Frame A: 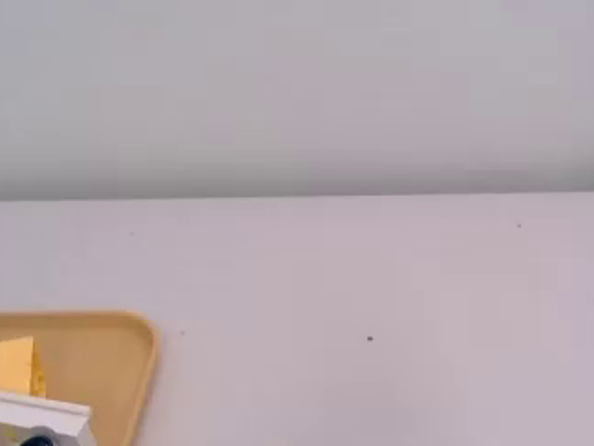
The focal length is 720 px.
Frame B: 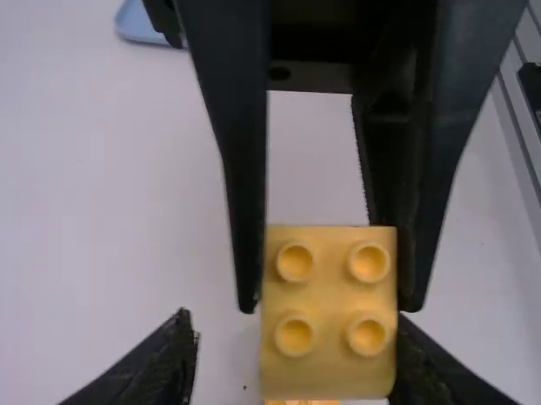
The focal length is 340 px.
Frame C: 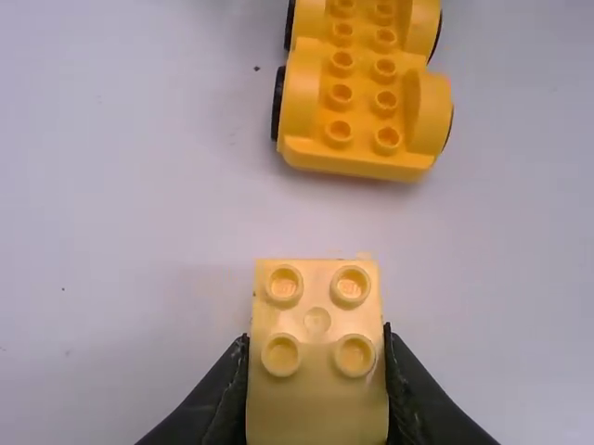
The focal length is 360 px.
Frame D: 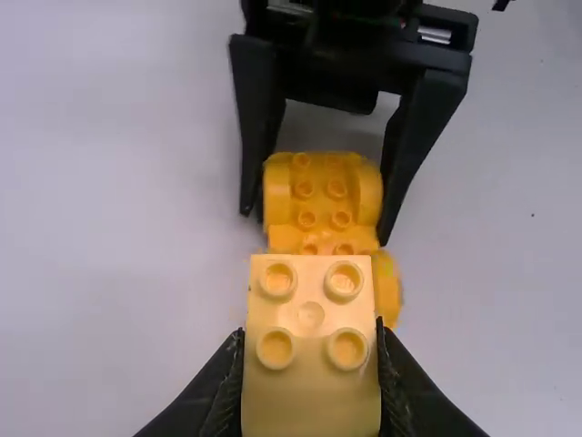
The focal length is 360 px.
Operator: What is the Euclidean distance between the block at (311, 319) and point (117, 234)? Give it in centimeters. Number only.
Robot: 12.7
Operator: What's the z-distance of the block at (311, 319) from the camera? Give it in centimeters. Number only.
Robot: 8.8
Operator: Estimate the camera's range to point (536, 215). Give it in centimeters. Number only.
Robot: 21.2
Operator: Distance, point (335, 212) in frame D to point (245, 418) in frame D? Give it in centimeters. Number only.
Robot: 9.8
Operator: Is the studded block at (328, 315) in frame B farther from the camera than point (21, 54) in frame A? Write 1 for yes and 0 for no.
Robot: 0
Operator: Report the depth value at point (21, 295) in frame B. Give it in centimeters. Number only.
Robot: 27.4
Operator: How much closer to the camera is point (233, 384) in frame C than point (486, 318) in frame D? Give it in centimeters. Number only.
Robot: 10.6
